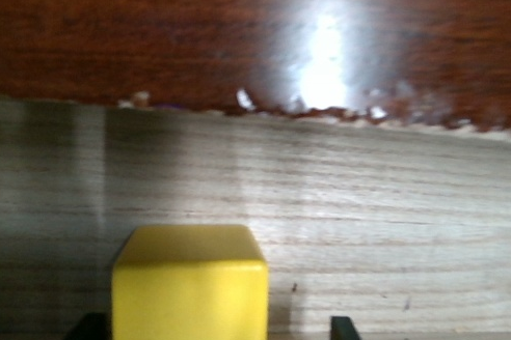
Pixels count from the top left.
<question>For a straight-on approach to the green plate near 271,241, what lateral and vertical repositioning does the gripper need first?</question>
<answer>Not found.</answer>
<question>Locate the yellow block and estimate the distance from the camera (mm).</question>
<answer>189,314, 124 millimetres</answer>
